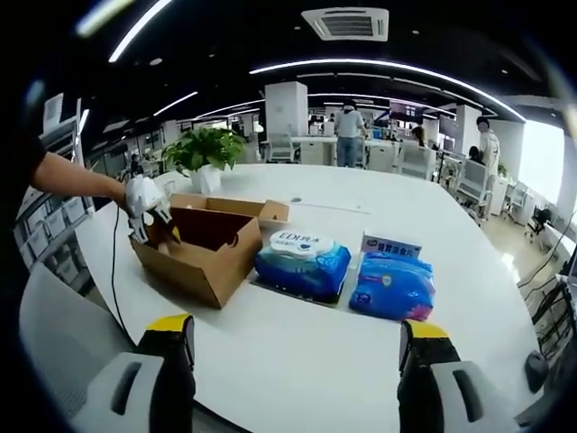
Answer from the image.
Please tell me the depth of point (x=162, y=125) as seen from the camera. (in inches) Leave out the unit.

162.4

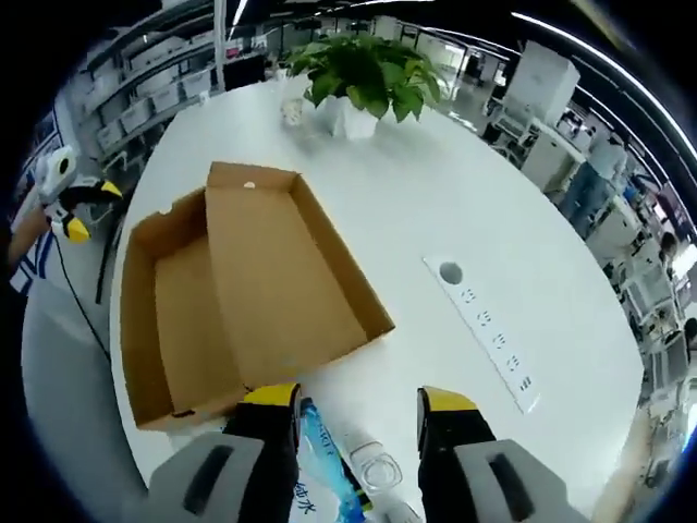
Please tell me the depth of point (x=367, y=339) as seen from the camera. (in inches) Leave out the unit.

10.5

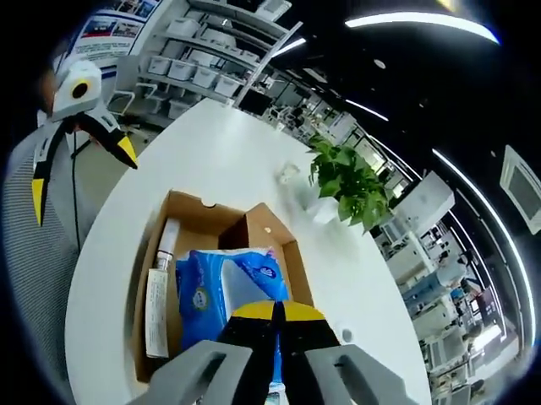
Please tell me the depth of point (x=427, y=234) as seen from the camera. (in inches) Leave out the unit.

155.7

